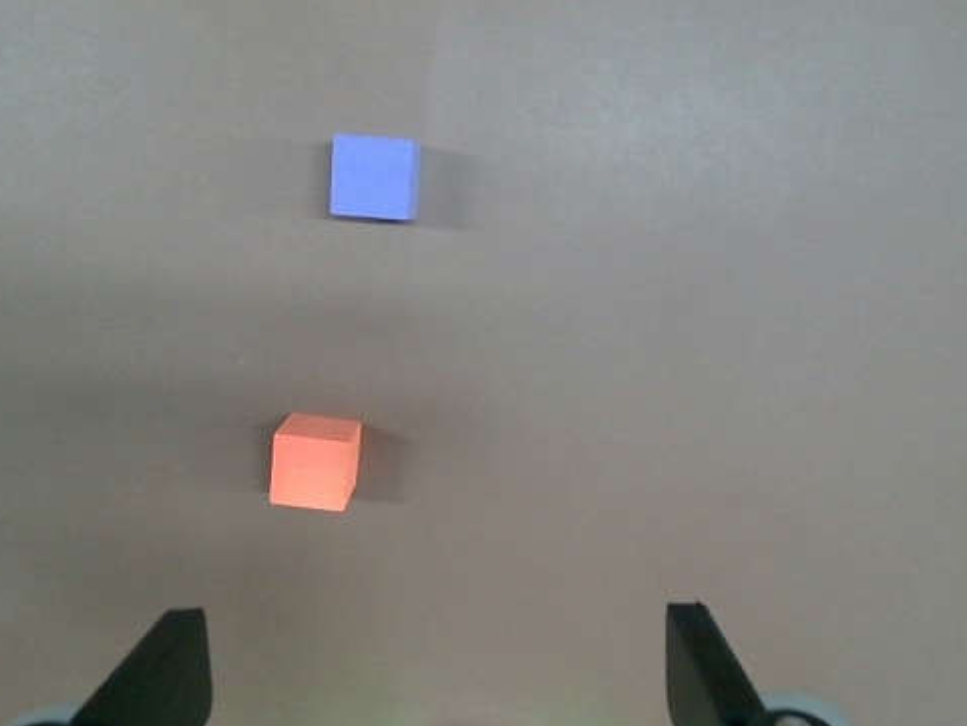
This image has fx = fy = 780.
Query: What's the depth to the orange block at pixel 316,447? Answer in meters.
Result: about 0.630 m
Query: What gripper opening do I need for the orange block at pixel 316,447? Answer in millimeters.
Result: about 68 mm
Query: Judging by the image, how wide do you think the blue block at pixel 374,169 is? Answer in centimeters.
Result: about 6.4 cm
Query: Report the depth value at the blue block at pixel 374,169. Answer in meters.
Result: about 0.585 m
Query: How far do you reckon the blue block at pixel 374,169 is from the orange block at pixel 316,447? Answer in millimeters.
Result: about 226 mm
